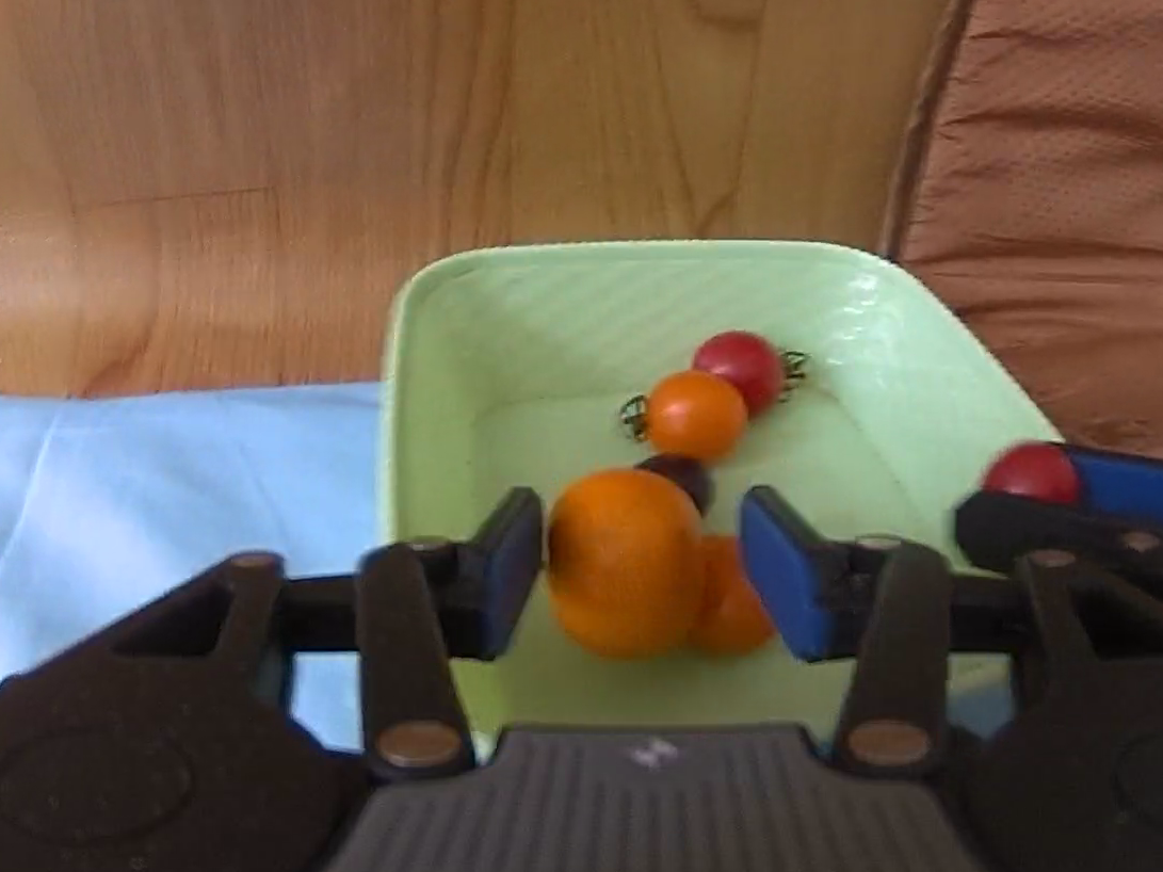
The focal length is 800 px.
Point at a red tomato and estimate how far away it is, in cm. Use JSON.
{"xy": [737, 355], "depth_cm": 25.6}
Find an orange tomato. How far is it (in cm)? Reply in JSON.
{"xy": [695, 414], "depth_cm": 23.4}
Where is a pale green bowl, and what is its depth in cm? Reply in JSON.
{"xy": [517, 355], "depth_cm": 25.6}
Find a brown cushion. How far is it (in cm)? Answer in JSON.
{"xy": [1145, 106], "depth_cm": 29.5}
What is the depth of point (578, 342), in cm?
26.1
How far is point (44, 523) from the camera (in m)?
0.185
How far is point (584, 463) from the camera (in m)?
0.244
